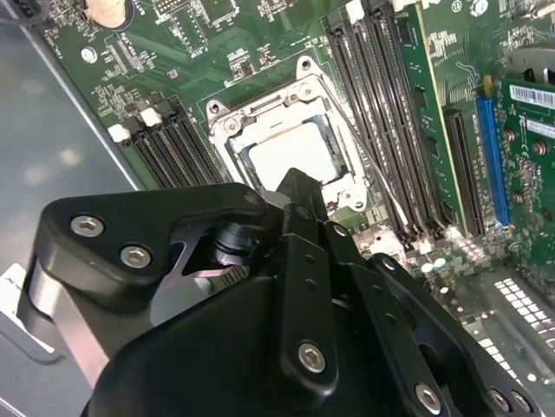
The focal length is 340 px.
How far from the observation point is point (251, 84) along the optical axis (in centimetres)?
19.2

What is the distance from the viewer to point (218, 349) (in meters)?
0.06

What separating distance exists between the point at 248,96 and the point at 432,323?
5.90 inches

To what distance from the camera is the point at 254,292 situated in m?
0.08

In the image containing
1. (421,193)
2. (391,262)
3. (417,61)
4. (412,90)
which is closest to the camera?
(391,262)

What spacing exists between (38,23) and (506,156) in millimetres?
266

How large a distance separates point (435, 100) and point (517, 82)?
38 mm

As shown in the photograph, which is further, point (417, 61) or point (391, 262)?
point (417, 61)

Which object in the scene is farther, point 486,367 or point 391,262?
point 391,262

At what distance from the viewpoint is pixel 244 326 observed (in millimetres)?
71

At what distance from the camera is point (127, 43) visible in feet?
0.59

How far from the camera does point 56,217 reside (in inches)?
2.74

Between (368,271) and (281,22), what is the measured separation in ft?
0.46

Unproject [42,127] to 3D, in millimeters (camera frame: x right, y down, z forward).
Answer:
(-108, -37, 156)

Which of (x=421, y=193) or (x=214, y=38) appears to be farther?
(x=421, y=193)

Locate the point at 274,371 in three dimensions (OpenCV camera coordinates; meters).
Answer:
(0.000, 0.029, 0.061)

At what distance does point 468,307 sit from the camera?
0.841 ft

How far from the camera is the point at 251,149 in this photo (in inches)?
7.91

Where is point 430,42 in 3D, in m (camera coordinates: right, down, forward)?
(0.084, -0.090, 0.185)

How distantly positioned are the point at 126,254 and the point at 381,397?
0.06 metres

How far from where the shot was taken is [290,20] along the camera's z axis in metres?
0.18

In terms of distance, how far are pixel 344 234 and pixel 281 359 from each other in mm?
72

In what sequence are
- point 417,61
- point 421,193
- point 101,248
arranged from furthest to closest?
point 421,193 → point 417,61 → point 101,248
